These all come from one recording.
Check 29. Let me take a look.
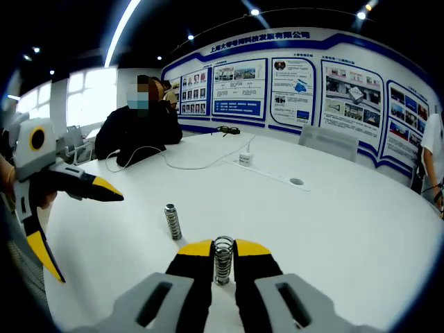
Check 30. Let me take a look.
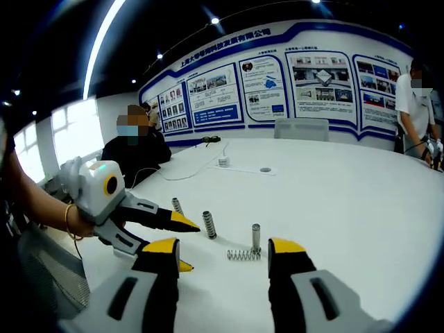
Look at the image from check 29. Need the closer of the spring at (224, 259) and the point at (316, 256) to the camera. the spring at (224, 259)
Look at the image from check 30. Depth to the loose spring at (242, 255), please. 203 millimeters
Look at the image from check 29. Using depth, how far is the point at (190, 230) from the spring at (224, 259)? 114 millimeters
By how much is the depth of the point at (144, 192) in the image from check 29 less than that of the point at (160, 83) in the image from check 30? 2751 millimeters
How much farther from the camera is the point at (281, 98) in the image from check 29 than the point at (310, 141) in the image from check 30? 1003 millimeters
